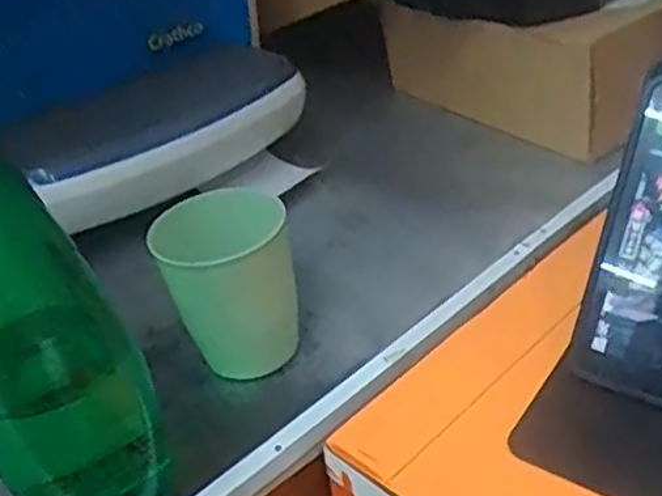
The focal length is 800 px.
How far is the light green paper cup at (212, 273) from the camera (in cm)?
46.8
